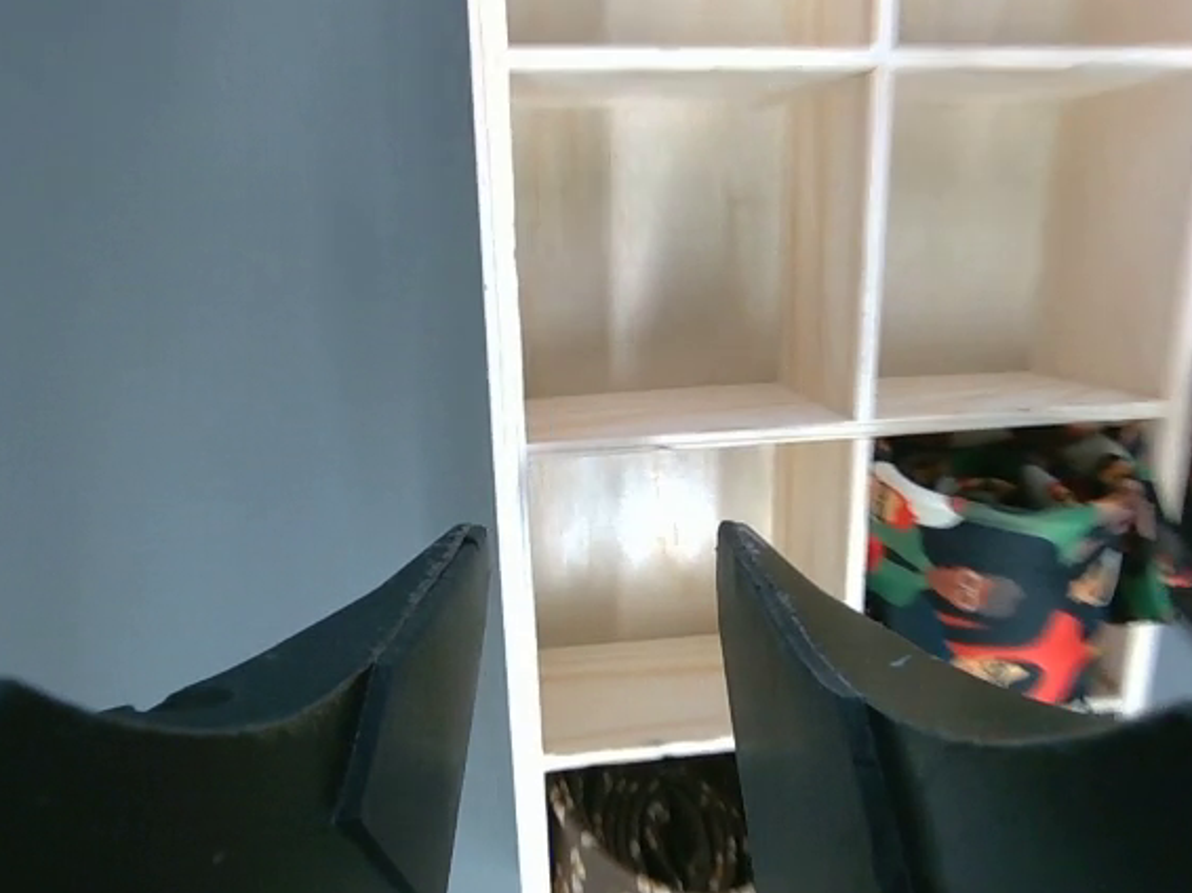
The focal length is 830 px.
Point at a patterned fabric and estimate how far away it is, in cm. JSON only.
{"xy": [1020, 540], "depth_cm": 16.4}
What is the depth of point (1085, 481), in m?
0.193
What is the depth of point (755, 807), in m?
0.111
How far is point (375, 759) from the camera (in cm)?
8.0
